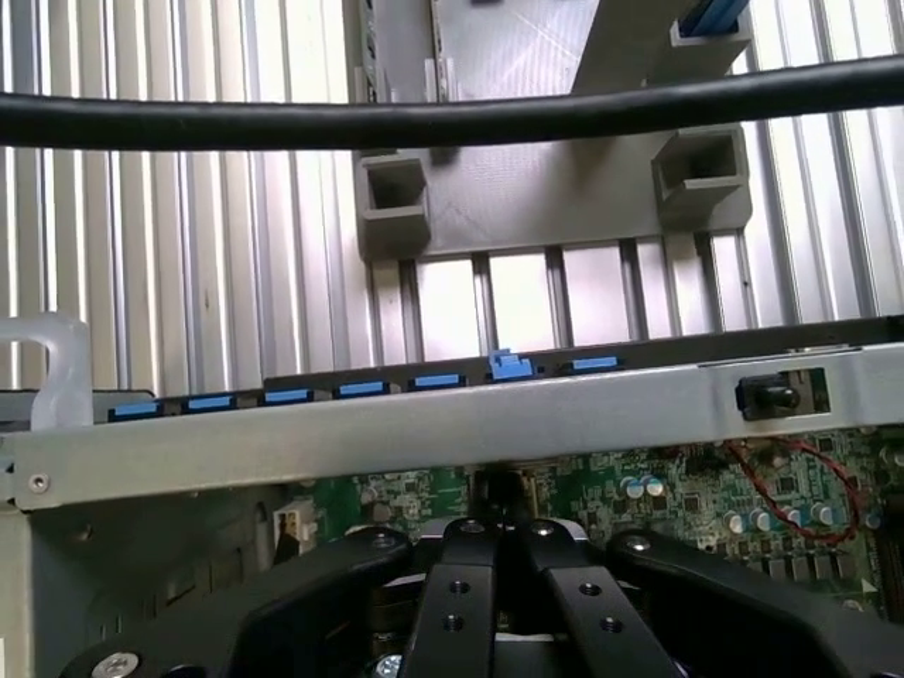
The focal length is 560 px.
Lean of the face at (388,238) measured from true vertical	9°
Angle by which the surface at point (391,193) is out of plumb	20°
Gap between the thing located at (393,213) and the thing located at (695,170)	11.6 centimetres
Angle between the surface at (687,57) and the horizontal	86°
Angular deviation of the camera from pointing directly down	6°
